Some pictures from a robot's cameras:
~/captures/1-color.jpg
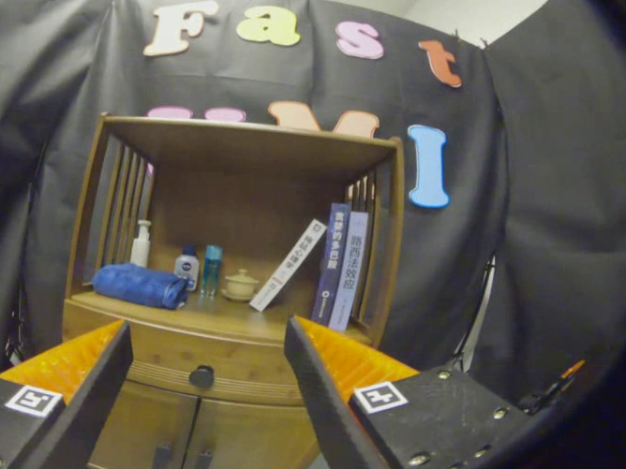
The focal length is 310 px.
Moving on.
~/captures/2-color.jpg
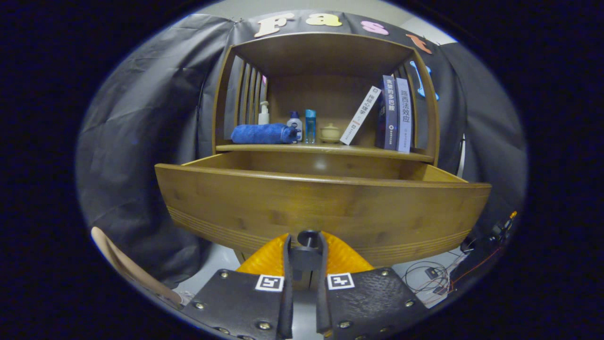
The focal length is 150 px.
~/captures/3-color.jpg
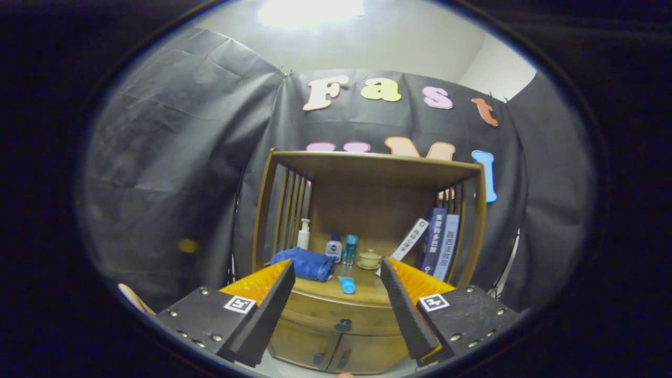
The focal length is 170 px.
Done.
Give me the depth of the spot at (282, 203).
51.0 cm
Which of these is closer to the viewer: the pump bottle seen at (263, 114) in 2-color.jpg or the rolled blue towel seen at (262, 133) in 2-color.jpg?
the rolled blue towel
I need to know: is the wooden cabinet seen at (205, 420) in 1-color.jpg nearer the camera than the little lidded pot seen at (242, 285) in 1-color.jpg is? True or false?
true
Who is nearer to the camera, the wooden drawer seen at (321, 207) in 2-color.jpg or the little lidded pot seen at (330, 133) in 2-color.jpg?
the wooden drawer
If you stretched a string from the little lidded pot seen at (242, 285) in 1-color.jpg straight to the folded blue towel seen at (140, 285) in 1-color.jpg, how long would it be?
24.3 cm
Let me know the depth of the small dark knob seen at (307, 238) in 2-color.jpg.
14.3 cm
